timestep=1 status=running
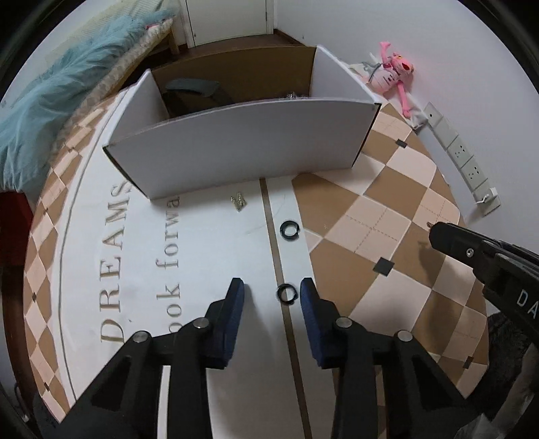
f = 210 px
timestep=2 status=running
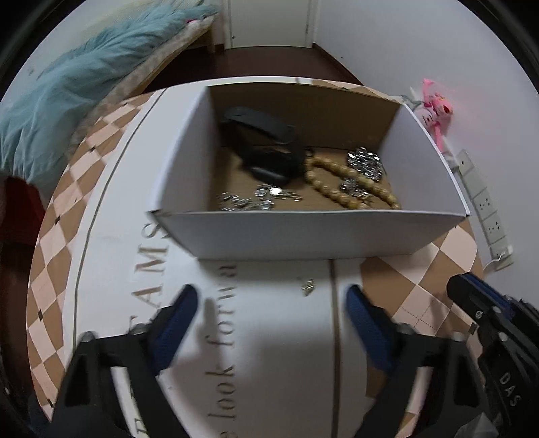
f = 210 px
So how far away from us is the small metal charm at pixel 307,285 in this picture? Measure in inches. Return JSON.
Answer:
{"result_in": 5.4}
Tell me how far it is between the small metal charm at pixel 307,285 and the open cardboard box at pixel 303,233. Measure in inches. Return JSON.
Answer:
{"result_in": 2.1}
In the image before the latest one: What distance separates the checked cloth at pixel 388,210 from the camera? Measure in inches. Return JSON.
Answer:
{"result_in": 5.9}
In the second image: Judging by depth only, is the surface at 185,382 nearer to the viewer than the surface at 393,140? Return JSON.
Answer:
{"result": true}
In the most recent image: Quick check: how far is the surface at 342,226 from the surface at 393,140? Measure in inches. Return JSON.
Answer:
{"result_in": 5.3}
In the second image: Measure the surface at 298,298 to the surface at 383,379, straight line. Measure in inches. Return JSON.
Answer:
{"result_in": 3.8}
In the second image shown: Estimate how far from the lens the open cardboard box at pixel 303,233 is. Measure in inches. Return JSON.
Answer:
{"result_in": 3.9}
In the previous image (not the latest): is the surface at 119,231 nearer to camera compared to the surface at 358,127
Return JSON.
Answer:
{"result": false}
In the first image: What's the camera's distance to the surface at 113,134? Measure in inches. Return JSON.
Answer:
{"result_in": 3.8}
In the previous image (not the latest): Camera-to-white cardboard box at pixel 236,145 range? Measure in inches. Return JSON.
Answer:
{"result_in": 4.9}
